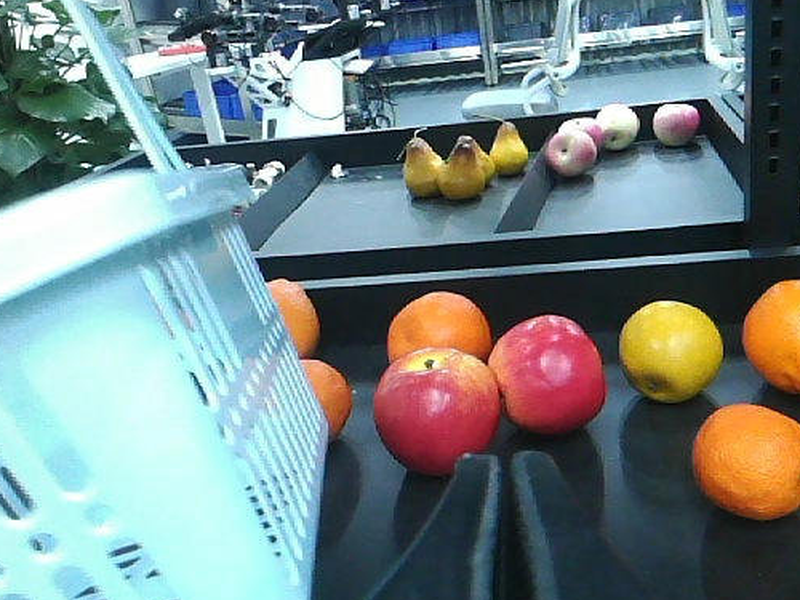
### if the hand moves 20 cm straight ahead, does it still fall short of the basket @ <136, 439>
(a) Yes
(b) No
(b)

### The basket @ <136, 439>, relative to the gripper: left side or right side?
(a) right
(b) left
(b)

